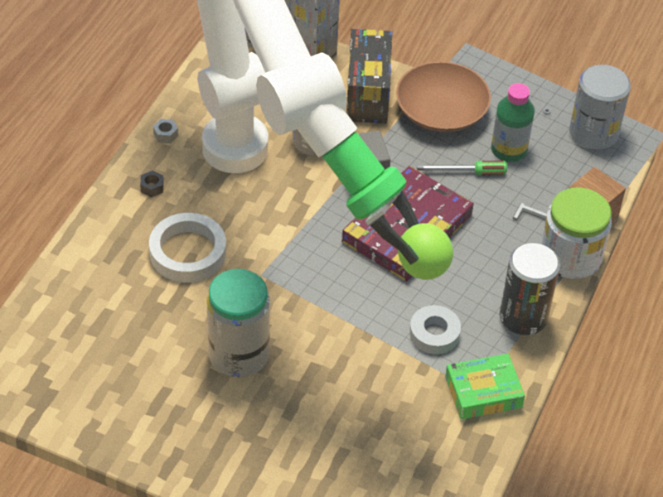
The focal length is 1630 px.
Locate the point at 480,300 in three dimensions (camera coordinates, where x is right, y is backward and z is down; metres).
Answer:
(0.203, -2.217, 0.071)

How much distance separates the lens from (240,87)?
2.245 metres

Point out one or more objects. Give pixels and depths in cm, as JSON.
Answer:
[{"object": "jar", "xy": [578, 231], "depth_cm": 216.9}, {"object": "can", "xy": [599, 107], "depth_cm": 233.2}]

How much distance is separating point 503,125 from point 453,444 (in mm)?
510

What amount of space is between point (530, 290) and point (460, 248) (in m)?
0.198

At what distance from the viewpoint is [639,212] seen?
3.551m

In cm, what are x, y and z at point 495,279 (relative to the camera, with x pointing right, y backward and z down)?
(22.5, -224.1, 4.3)

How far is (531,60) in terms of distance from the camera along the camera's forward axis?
12.617 ft

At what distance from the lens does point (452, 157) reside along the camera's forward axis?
93.90 inches

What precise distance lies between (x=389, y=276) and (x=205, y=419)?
0.340m

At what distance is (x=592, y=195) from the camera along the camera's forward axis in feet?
7.250

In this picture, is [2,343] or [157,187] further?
[157,187]

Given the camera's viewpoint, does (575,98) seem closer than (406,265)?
No

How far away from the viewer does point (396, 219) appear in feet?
7.446

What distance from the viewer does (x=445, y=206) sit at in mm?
2287

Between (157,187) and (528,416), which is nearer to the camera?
(528,416)

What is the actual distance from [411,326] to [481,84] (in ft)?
1.526

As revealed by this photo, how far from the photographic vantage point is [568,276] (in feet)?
7.337
